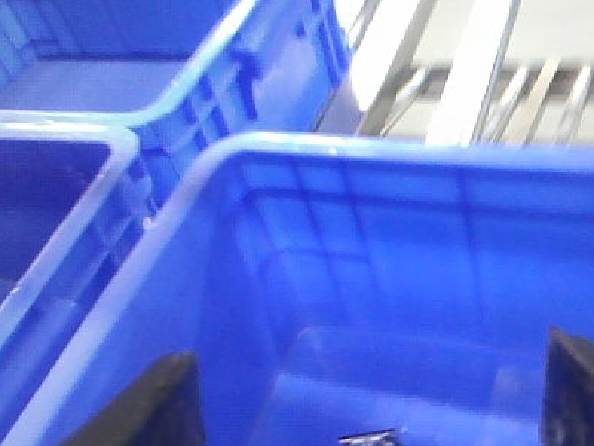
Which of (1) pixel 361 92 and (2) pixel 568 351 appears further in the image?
(1) pixel 361 92

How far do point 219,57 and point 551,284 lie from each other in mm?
263

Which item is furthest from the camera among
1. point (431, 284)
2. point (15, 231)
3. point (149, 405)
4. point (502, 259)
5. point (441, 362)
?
point (15, 231)

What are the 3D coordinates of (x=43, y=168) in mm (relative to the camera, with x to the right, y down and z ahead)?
(-161, -35, 484)

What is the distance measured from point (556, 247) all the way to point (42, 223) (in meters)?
0.35

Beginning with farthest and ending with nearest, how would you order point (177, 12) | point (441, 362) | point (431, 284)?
1. point (177, 12)
2. point (441, 362)
3. point (431, 284)

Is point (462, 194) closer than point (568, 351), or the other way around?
point (568, 351)

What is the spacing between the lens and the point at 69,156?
46.4 centimetres

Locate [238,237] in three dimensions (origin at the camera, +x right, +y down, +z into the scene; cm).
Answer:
(-3.4, 0.8, 42.8)

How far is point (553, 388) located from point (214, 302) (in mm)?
316

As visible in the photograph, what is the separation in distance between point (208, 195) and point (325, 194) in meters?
0.06

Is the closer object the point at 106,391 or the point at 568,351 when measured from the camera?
the point at 568,351

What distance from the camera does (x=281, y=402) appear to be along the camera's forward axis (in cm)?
47.4

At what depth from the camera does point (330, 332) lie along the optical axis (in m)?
0.50

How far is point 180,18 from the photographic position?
784 mm

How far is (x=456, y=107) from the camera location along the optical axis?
2.163 feet

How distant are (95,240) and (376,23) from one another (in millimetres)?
455

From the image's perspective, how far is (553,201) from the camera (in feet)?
1.15

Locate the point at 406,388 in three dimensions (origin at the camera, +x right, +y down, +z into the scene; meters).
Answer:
(0.068, 0.103, 0.457)

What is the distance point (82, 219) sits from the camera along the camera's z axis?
1.295 feet

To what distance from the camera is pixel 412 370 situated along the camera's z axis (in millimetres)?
464

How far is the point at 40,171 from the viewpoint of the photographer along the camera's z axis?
487 millimetres

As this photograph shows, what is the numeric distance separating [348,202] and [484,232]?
76 mm
